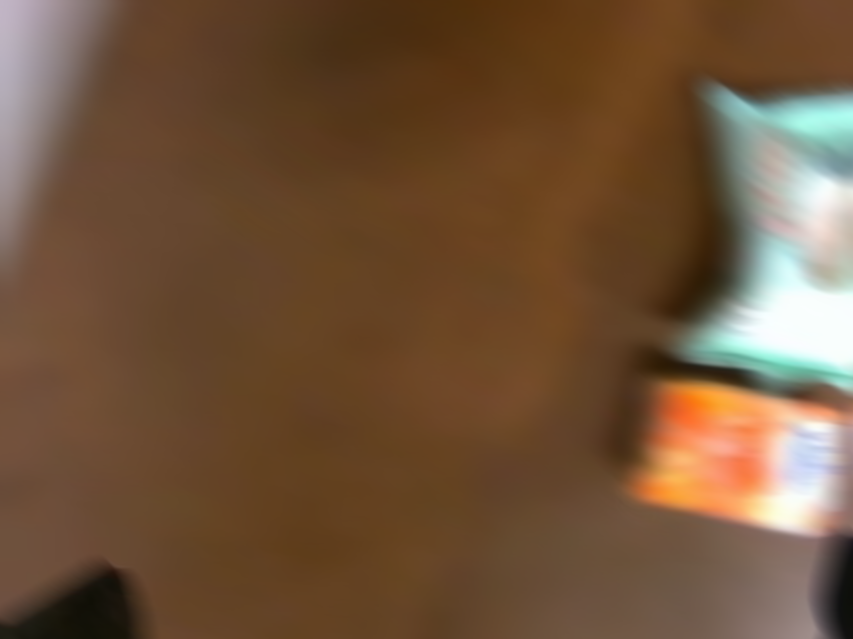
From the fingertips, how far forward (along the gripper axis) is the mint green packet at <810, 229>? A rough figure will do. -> 217 mm
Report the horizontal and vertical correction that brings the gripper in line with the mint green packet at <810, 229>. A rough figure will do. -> 149 mm to the right; 3 mm up
